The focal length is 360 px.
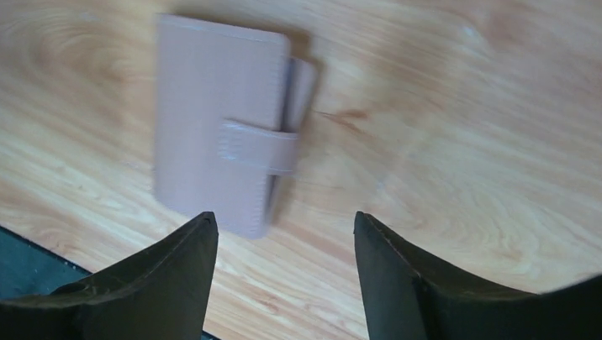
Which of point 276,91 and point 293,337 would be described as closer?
point 276,91

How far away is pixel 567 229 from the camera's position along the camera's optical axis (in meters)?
0.175

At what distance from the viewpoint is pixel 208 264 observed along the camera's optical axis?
0.128 meters

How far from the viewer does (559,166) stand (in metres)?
0.165

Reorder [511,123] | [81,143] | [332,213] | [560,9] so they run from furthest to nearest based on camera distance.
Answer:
1. [81,143]
2. [332,213]
3. [511,123]
4. [560,9]

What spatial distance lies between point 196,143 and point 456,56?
0.129 m

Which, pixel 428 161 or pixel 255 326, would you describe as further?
pixel 255 326

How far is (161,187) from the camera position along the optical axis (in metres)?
0.207

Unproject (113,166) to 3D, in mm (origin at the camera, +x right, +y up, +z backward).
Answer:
(-124, 2, -232)

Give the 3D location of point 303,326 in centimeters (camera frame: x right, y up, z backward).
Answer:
(0.2, -10.8, -24.6)

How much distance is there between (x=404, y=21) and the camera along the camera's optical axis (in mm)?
158

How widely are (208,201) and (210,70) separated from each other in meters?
0.070

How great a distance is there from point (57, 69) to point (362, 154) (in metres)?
0.189

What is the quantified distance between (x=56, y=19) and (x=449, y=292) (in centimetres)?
23.9

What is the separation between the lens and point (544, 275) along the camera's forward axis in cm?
18.8

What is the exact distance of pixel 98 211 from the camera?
253 mm

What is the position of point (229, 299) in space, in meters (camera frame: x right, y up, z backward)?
(-0.051, -0.093, -0.254)

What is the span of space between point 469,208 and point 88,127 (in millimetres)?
229

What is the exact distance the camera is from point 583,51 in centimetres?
14.6

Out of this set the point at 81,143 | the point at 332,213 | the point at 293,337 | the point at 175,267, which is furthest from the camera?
the point at 293,337

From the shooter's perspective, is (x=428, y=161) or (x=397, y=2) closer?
(x=397, y=2)

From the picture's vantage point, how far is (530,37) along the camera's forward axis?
14.9 cm

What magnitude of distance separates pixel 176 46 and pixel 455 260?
183mm
